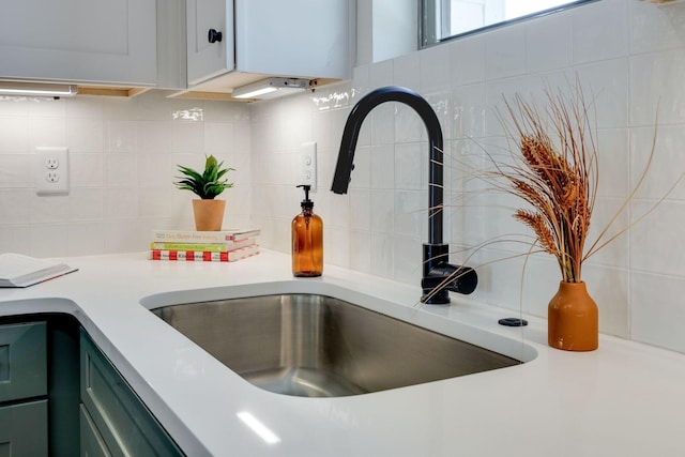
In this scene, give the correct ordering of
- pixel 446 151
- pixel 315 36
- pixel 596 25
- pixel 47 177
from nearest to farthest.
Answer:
1. pixel 596 25
2. pixel 446 151
3. pixel 315 36
4. pixel 47 177

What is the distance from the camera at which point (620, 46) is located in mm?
1012

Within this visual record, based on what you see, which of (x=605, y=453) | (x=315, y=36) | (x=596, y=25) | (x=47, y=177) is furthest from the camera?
(x=47, y=177)

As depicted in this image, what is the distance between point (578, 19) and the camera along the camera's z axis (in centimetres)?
108

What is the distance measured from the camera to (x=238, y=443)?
24.4 inches

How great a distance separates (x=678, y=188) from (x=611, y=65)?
0.22 m

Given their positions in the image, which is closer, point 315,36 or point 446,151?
point 446,151

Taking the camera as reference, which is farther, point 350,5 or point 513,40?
point 350,5

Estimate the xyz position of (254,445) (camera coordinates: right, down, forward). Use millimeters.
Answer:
(-82, 202, 614)

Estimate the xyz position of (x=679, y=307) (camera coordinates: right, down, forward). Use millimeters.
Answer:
(483, 114, 949)

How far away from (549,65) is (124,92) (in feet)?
4.56

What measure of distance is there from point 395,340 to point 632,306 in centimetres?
45

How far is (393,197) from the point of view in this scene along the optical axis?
156cm

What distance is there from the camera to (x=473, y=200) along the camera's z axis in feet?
4.27

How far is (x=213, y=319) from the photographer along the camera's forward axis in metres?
1.47

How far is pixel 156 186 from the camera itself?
2141 mm

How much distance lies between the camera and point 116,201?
208 centimetres

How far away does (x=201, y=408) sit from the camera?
72 centimetres

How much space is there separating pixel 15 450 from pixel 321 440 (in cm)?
103

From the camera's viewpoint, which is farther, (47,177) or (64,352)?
(47,177)

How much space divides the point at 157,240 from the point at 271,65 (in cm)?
65

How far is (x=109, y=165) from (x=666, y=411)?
1766 mm

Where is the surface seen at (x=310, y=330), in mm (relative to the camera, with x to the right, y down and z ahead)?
(-73, 236, 1533)
